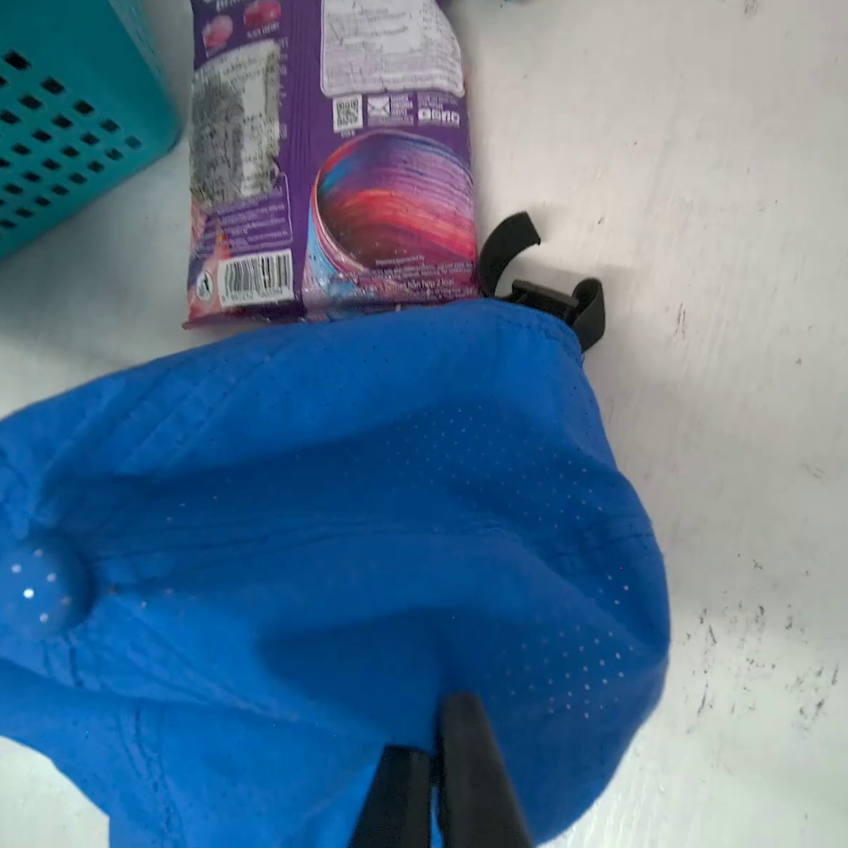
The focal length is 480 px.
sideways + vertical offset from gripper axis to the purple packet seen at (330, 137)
Left 29mm / up 102mm

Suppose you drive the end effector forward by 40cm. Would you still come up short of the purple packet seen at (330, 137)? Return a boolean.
False

